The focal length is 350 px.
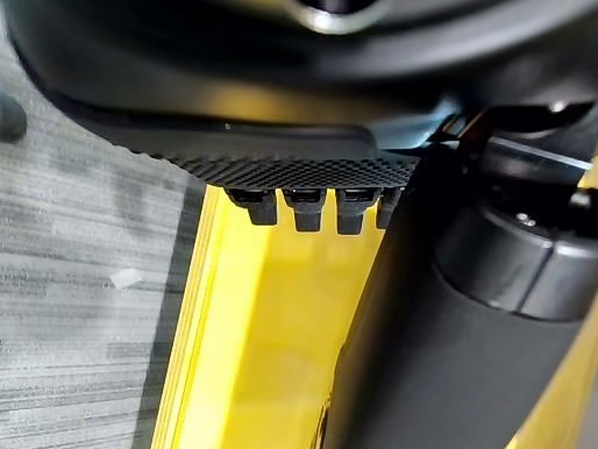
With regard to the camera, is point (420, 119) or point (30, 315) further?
point (30, 315)

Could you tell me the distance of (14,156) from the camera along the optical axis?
1.706 ft

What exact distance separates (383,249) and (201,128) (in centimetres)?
3.9

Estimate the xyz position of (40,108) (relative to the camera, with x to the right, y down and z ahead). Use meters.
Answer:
(-0.350, -0.155, 0.533)

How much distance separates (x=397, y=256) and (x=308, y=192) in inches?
3.80

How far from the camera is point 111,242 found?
58.8cm

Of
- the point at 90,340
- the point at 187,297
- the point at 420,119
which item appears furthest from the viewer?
the point at 90,340

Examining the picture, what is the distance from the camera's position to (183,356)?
1.584ft

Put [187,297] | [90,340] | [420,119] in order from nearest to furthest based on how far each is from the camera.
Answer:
[420,119] → [187,297] → [90,340]

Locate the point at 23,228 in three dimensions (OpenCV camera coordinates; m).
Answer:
(-0.377, 0.008, 0.528)

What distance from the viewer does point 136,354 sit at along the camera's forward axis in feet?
2.04

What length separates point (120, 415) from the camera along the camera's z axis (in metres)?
0.61

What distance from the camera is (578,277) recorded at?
0.05 m

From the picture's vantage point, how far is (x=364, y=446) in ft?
0.22

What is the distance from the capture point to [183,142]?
2.73 inches

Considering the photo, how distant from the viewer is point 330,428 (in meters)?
0.07

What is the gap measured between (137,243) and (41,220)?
4.99 inches

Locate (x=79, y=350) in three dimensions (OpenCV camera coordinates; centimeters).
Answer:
(-34.1, 19.9, 57.3)

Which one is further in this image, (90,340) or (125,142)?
(90,340)

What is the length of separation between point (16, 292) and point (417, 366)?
24.80 inches

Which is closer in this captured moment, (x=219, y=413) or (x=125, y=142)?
(x=125, y=142)

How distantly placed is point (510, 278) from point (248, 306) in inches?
19.21

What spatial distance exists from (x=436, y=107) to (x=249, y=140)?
33mm
